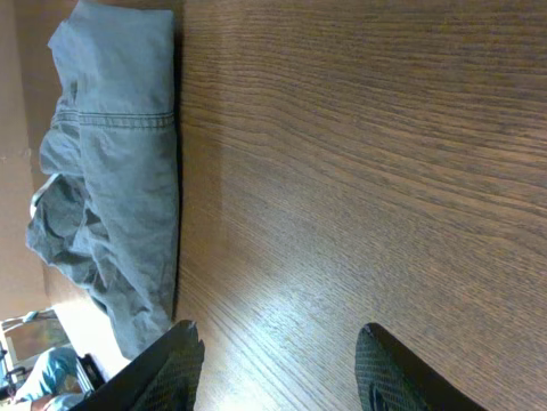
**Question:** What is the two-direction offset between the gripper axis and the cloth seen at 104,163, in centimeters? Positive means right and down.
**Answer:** -14.6, 2.6

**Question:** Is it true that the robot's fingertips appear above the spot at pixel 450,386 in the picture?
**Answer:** yes

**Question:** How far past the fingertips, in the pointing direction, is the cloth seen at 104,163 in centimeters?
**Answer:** 22.2

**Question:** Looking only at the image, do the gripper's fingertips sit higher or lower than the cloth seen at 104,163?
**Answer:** lower

